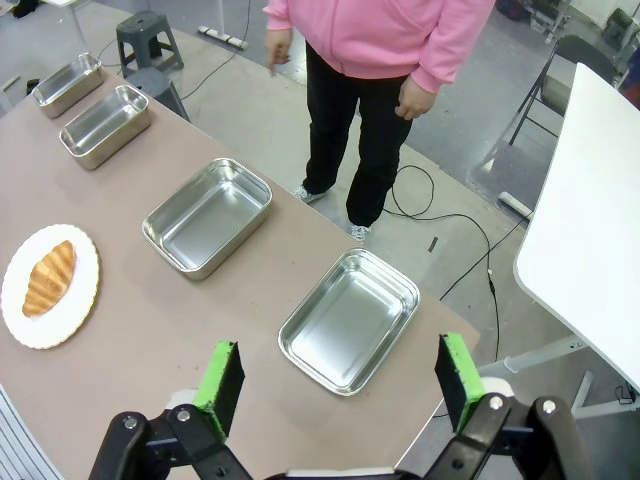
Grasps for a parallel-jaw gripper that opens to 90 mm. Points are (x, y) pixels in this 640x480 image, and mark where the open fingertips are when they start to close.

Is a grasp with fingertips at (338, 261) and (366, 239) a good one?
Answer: No

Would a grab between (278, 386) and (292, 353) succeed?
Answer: No

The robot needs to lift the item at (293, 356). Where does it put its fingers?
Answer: [[308, 279], [333, 299]]

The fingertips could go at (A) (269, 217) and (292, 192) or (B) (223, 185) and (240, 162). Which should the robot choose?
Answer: B

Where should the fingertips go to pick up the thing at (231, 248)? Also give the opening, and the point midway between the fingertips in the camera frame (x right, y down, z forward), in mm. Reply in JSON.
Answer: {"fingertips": [[155, 264], [175, 246]], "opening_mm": 42, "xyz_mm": [-234, 13, 513]}

